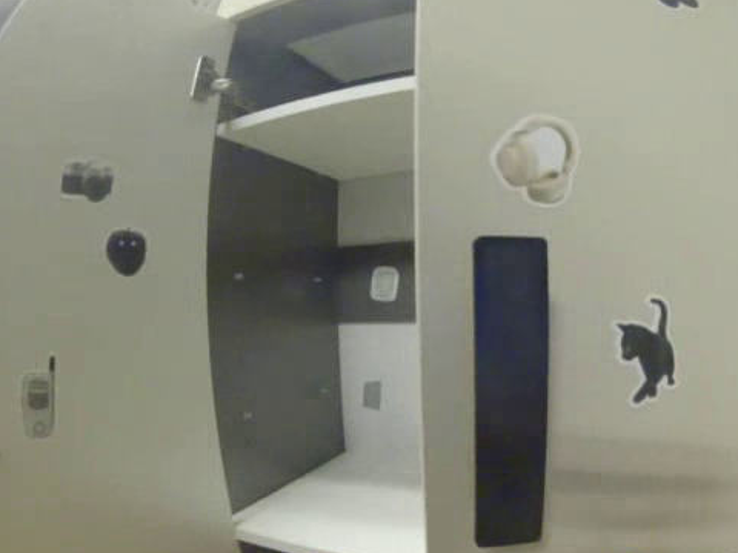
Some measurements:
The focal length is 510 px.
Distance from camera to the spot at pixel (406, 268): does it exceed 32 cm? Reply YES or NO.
YES
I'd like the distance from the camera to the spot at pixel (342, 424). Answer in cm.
The depth is 72.6 cm.
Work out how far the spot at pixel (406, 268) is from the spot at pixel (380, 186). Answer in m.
It comes to 0.142 m.
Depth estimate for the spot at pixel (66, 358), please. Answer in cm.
Maybe 32.7 cm.
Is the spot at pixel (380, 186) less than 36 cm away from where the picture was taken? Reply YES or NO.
NO
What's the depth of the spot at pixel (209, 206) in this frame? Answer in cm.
It's roughly 50.1 cm from the lens.
